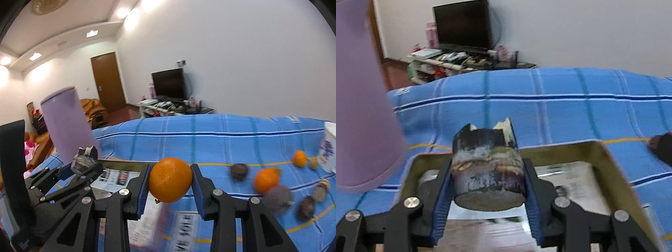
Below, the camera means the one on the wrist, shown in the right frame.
Input: From this photo, how wide is the torn printed label at [488, 171], in cm? Number only.
Output: 3.7
Input: Find the depth of the shallow gold tray at [614, 164]. In cm, please. Number only.
Output: 16.1
Input: Order the torn printed label at [488, 171] and the TV at [463, 24] by distance to the camera: which is closest?
Output: torn printed label
Input: Distance between the torn printed label at [488, 171] and the shallow gold tray at [614, 164] please
In cm, please. Number only.
Output: 14.1
